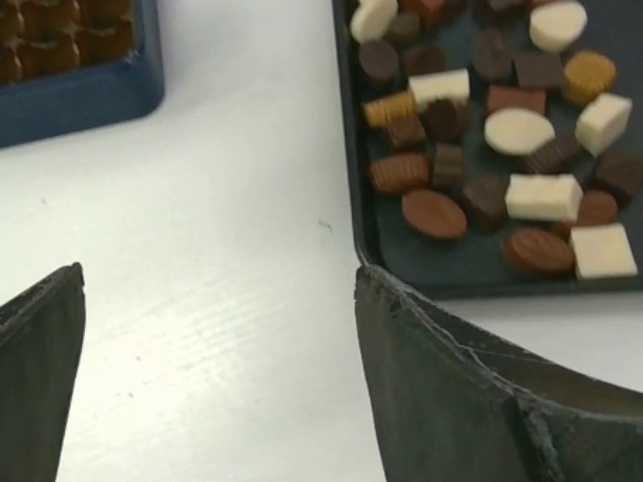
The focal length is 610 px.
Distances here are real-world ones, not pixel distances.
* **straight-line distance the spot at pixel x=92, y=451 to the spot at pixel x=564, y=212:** 29 cm
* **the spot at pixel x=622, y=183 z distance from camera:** 36 cm
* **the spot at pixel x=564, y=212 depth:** 35 cm
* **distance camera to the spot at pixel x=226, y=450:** 33 cm
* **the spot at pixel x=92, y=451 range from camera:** 33 cm
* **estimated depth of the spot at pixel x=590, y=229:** 35 cm
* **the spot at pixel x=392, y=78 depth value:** 40 cm
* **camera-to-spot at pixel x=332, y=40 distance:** 44 cm
